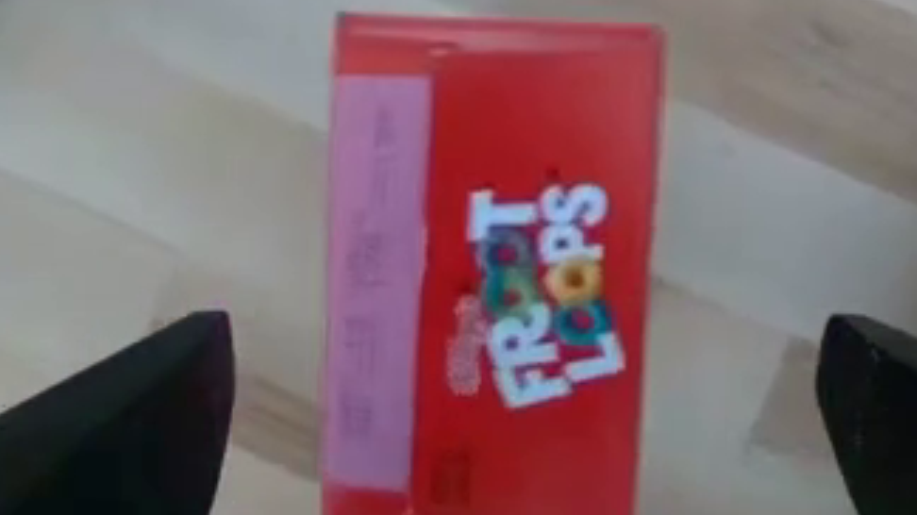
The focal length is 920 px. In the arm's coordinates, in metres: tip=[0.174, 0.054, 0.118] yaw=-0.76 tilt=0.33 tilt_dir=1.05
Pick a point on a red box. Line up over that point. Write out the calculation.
Red box: at (493, 284)
Where the gripper would land: (533, 335)
Gap right in the image ≈ -0.006 m
Gap up in the image ≈ 0.006 m
Image right, in the arm's axes = (cos(yaw), sin(yaw)) = (cos(-0.76), sin(-0.76)) = (0.725, -0.689)
Image up, in the arm's axes = (-sin(yaw), cos(yaw)) = (0.689, 0.725)
Move = gap right × image right + gap up × image up = -0.006 × (0.725, -0.689) + 0.006 × (0.689, 0.725) = (0.000, 0.008) m
New position = tip + move = (0.174, 0.054) + (0.000, 0.008) = (0.174, 0.062) m
Distance to move = √(0.000² + 0.008²) = 0.008 m
Lined up before moving (within 0.02 m)? 0.008 < 0.02, so yes
